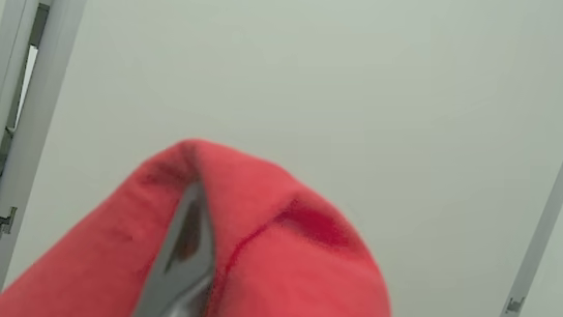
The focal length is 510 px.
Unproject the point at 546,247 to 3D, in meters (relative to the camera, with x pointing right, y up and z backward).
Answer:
(0.599, -0.202, -1.197)

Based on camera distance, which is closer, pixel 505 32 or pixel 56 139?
pixel 56 139

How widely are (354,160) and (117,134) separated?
0.398m

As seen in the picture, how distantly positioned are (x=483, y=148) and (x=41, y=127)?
819 mm

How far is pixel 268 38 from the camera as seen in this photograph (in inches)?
27.39

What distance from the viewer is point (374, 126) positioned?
0.847 metres

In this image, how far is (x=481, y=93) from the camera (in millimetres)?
982

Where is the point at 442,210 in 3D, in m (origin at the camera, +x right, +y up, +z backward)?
(0.307, -0.102, -1.006)

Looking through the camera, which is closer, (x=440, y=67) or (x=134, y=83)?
(x=134, y=83)

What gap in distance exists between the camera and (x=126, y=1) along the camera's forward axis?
57.8cm

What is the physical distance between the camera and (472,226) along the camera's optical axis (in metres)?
1.073

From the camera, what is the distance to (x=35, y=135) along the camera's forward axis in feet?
1.812

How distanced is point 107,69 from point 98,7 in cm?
7.1

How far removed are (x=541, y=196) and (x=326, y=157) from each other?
25.65 inches

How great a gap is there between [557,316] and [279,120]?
84.1 cm

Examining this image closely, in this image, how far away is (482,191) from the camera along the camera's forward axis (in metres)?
1.064

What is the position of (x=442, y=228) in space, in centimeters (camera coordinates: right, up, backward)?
(31.1, -13.8, -101.9)

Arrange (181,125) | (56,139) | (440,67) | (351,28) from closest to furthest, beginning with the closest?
(56,139) → (181,125) → (351,28) → (440,67)

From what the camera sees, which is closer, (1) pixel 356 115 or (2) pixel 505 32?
(1) pixel 356 115

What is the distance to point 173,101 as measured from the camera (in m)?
0.639

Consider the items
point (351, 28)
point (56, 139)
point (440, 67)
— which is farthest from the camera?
point (440, 67)

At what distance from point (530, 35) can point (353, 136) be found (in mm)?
459

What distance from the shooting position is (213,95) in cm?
66.8
